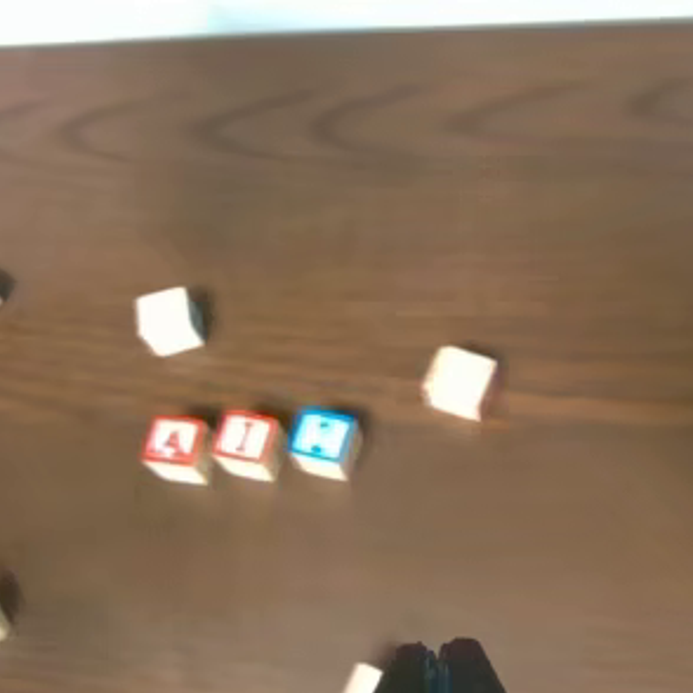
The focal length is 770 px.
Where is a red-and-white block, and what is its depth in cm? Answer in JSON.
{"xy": [248, 444], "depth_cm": 44.0}
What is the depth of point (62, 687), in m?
0.424
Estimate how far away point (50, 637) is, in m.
0.436
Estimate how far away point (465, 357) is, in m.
0.453
